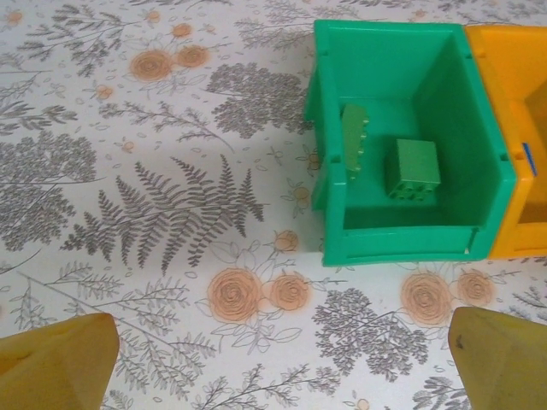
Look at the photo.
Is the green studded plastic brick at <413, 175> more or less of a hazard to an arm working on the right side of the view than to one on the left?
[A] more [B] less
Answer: [A] more
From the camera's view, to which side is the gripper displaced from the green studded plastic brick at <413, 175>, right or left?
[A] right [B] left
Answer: [B] left
